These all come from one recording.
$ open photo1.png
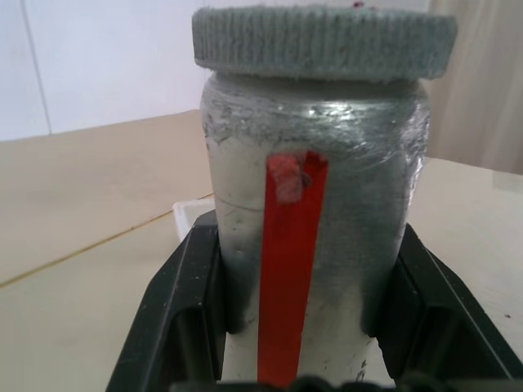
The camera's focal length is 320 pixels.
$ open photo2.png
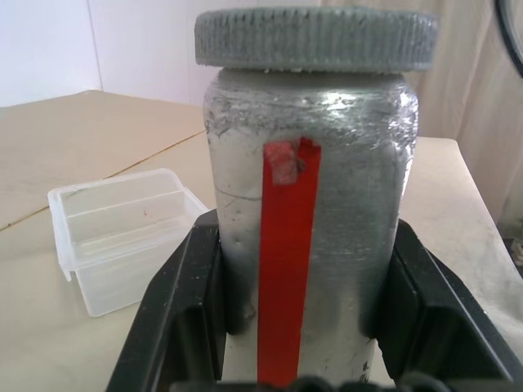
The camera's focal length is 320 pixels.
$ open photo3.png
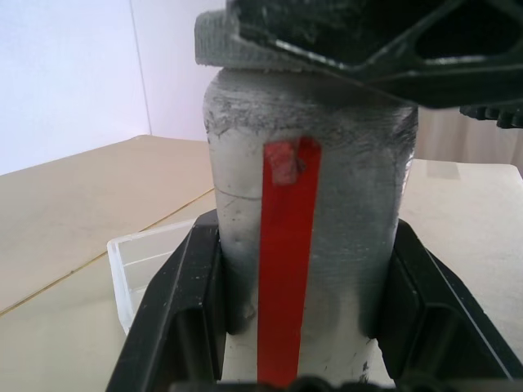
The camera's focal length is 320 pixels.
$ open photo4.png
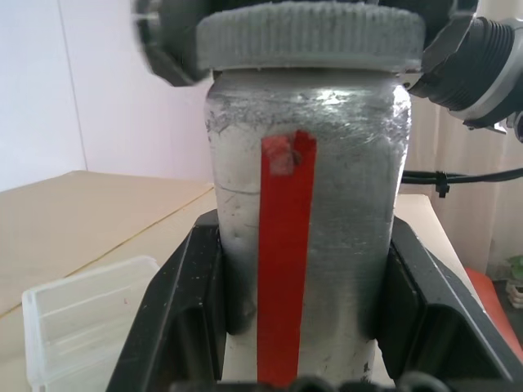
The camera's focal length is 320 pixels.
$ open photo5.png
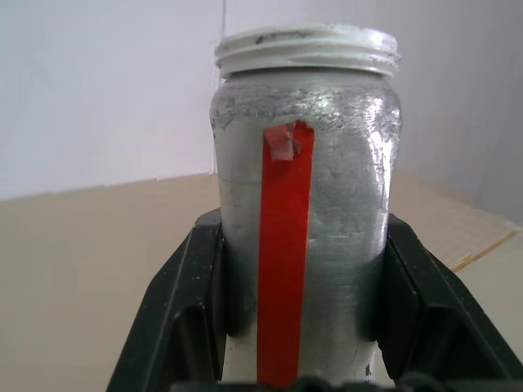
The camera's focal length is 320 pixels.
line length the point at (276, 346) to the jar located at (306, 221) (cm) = 3
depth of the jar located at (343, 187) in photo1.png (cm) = 6
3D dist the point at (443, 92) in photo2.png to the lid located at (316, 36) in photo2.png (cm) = 109
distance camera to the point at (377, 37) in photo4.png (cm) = 6
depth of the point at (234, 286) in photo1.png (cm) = 7
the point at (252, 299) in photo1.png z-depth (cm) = 7
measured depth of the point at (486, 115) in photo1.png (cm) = 90
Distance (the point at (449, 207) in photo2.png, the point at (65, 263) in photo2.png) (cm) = 36
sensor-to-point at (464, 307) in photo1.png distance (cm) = 6
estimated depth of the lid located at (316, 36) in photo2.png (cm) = 5
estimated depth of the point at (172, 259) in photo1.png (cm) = 7
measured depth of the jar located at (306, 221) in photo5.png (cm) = 6
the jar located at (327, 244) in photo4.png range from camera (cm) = 6
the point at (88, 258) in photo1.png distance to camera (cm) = 27
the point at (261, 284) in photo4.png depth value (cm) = 6
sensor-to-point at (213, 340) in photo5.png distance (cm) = 6
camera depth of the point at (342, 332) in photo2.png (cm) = 7
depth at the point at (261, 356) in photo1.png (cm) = 7
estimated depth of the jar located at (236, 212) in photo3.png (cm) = 6
